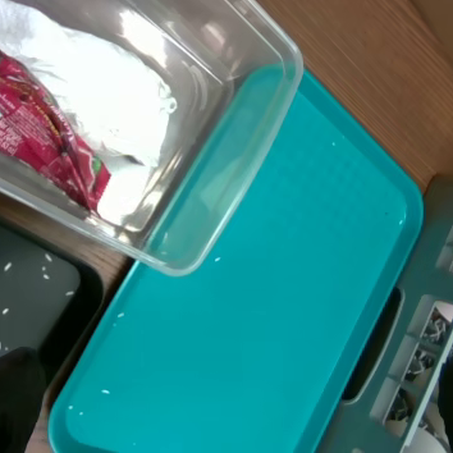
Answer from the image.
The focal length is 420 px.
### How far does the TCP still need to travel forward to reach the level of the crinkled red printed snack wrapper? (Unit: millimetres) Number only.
187

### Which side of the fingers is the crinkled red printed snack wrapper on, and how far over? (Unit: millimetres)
left: 146

